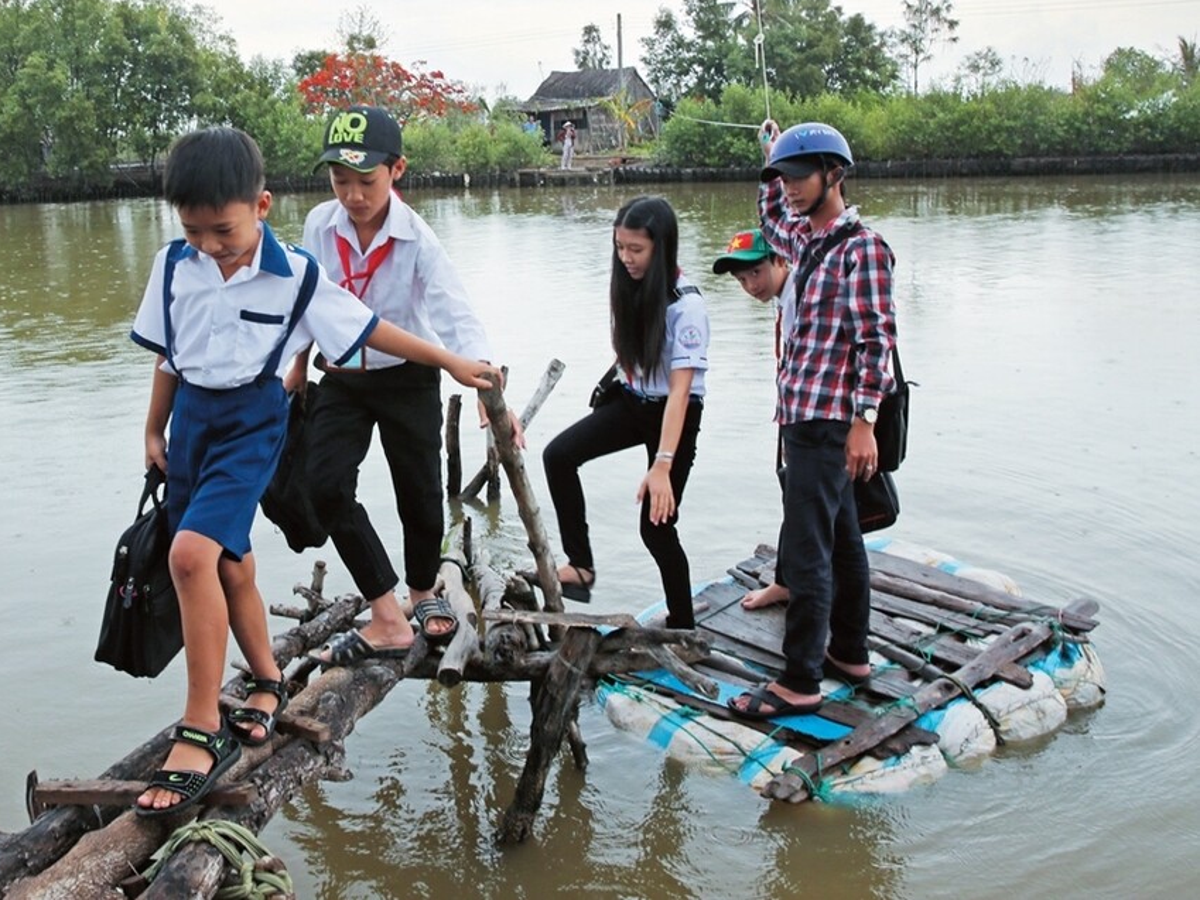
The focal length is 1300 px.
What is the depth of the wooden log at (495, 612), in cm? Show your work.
Edge pixels: (481, 563), (492, 660)
Physical span ≈ 33.1 cm
Span in pixels = √((492 - 481)² + (660 - 563)²) = 98 px
Depth = focal length × physical span / span in pixels = 1300 × 33.1 / 98 = 439.1 cm
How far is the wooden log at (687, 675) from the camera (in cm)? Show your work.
Edge pixels: (651, 646), (717, 696)
Physical span ≈ 28.0 cm
Span in pixels = √((717 - 651)² + (696 - 646)²) = 83 px
Depth = focal length × physical span / span in pixels = 1300 × 28.0 / 83 = 438.6 cm
